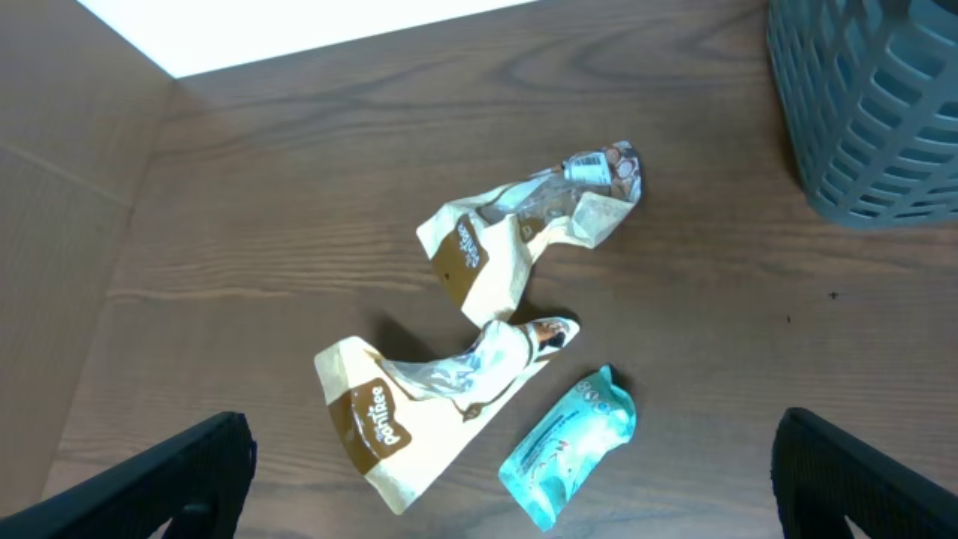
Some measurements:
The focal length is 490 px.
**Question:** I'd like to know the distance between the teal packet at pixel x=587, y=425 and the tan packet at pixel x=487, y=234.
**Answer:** 174 millimetres

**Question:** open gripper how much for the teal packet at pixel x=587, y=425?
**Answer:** 51 millimetres

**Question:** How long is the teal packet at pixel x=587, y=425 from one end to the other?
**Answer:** 113 millimetres

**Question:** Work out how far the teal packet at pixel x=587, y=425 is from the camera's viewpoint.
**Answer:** 353 millimetres

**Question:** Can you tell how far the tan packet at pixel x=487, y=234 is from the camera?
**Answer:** 420 millimetres

